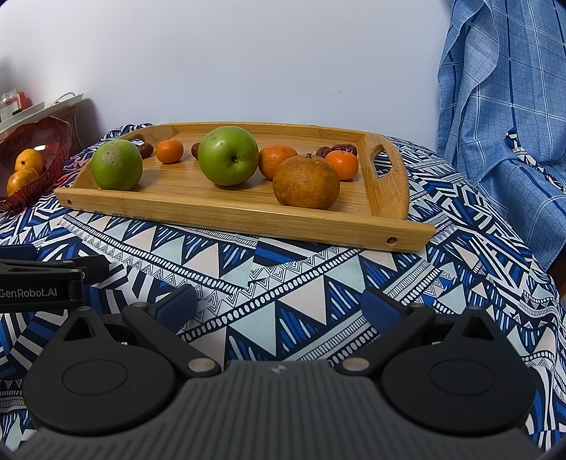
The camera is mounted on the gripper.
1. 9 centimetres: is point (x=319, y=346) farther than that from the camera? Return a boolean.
true
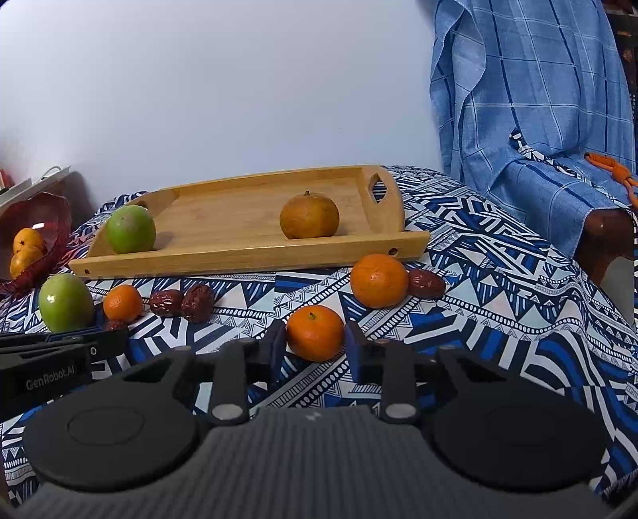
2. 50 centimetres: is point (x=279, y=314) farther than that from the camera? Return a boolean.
false
